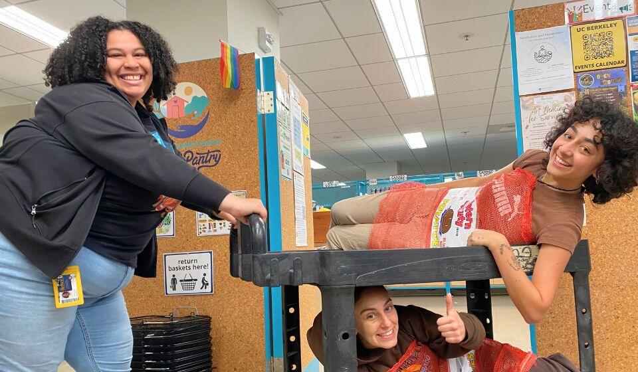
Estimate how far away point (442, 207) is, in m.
1.085
